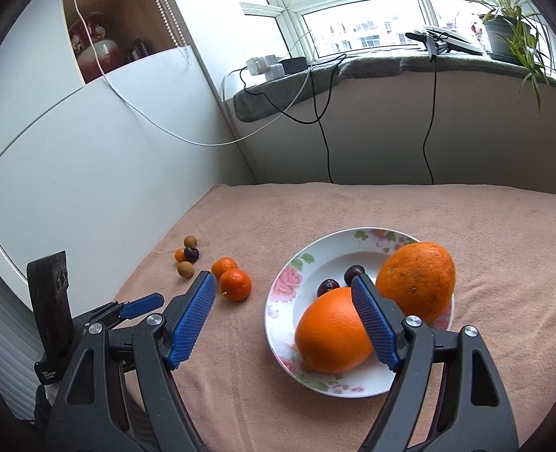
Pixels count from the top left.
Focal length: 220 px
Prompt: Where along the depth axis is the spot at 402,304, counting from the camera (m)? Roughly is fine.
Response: 0.13 meters

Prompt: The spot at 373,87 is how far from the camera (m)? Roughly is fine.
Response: 0.33 meters

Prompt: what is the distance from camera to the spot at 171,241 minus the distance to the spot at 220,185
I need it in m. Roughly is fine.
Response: -0.11 meters

